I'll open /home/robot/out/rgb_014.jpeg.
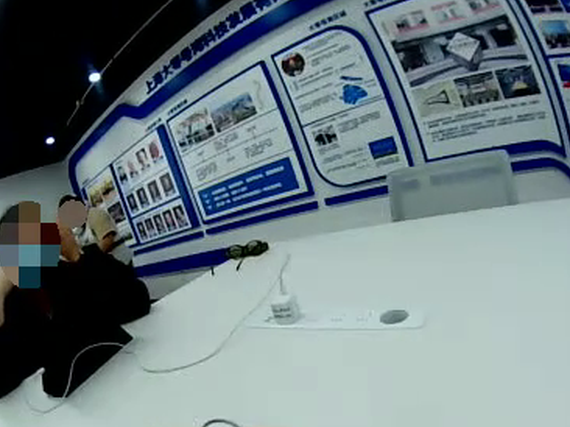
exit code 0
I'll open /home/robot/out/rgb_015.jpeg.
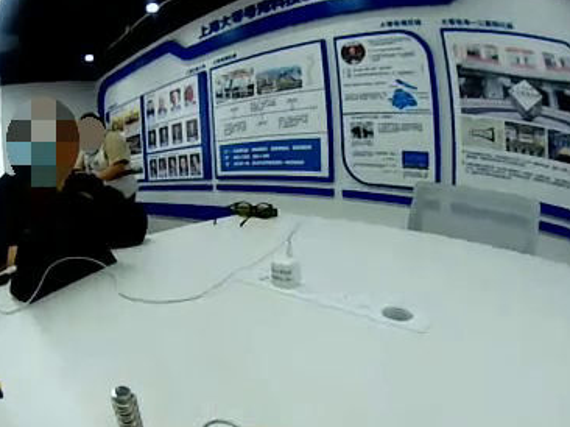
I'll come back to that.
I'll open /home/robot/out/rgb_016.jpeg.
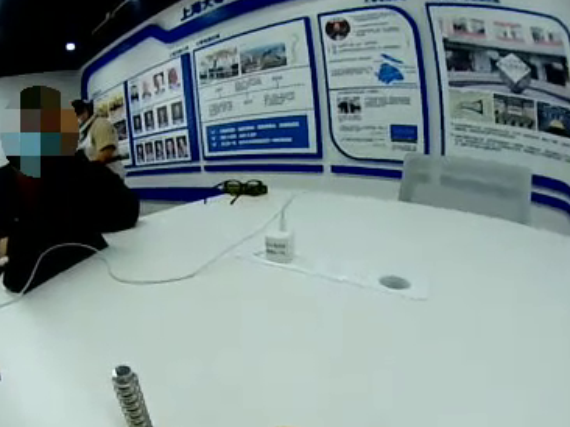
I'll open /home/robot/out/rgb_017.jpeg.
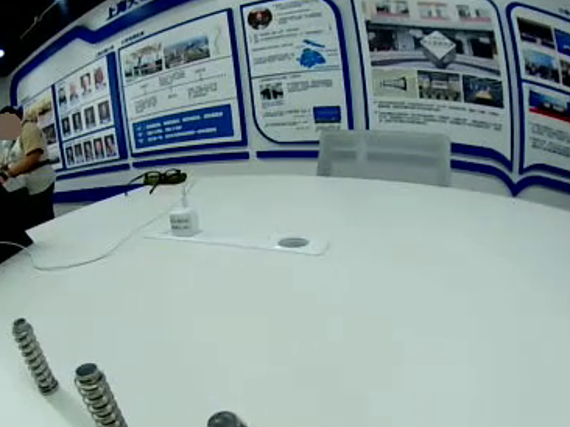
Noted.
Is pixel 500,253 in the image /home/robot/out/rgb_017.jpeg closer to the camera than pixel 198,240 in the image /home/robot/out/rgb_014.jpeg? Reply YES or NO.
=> YES
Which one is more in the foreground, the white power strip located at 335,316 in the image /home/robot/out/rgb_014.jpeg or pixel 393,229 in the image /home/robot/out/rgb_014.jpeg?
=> the white power strip located at 335,316 in the image /home/robot/out/rgb_014.jpeg
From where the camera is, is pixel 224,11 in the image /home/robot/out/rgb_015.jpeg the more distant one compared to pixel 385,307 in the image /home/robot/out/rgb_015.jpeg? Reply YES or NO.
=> YES
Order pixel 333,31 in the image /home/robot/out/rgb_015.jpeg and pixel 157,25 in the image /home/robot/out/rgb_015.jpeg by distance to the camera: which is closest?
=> pixel 333,31 in the image /home/robot/out/rgb_015.jpeg
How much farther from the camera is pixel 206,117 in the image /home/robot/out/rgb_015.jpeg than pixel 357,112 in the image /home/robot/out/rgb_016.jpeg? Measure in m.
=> 0.85 metres
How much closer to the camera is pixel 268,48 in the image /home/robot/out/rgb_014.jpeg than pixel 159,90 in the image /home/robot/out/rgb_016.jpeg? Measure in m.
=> 0.83 metres
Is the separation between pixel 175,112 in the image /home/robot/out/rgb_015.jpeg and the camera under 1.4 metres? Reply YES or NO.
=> NO
